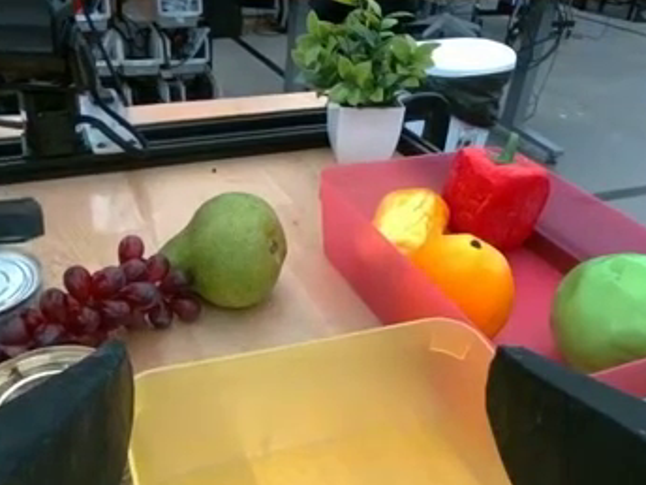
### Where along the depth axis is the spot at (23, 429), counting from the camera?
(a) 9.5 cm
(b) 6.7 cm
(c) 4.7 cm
(b)

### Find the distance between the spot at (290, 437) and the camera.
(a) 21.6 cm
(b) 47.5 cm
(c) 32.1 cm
(c)

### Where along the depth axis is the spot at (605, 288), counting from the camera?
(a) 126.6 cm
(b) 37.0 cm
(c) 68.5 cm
(b)

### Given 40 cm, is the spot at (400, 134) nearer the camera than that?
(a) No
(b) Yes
(a)

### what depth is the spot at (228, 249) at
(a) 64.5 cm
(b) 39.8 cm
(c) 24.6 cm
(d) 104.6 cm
(b)

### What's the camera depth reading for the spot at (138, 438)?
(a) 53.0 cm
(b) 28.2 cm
(b)

